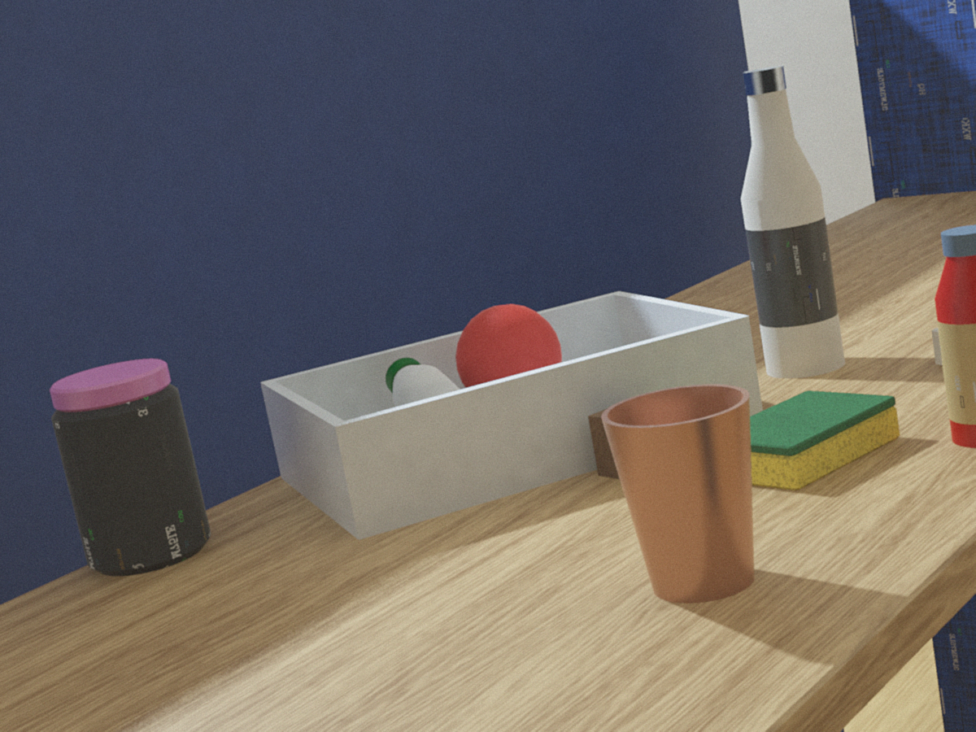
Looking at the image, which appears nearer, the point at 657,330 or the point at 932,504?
the point at 932,504

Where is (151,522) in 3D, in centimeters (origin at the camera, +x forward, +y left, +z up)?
(98.5, 21.3, -9.9)

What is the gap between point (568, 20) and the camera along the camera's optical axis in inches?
69.33

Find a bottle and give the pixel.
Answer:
[787, 240]

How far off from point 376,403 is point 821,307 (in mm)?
342

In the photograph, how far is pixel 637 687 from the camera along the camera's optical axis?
0.694 meters

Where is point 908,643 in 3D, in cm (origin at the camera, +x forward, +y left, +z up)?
(73.4, -19.8, -13.1)

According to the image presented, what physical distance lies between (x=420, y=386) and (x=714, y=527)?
0.355 m

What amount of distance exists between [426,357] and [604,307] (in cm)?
15.4

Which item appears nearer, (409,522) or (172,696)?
(172,696)

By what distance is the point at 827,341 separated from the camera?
3.849ft

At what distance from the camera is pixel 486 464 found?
39.68 inches

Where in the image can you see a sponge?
(817, 436)

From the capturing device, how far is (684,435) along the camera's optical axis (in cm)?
74.8

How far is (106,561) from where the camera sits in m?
0.992

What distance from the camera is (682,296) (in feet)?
5.198

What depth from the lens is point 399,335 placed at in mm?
1538

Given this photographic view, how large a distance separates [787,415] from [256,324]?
1.887 feet

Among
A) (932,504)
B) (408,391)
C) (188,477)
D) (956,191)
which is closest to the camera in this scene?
(932,504)
